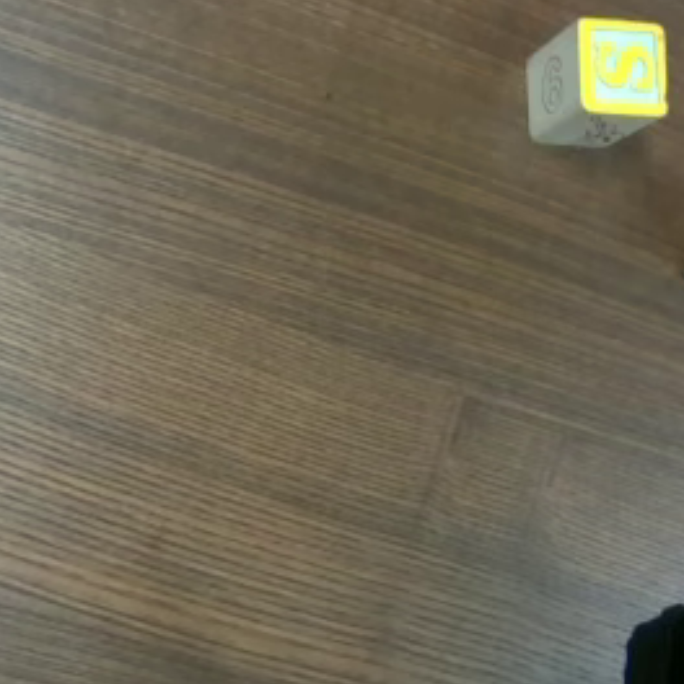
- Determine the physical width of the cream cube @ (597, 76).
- Around 0.041 m
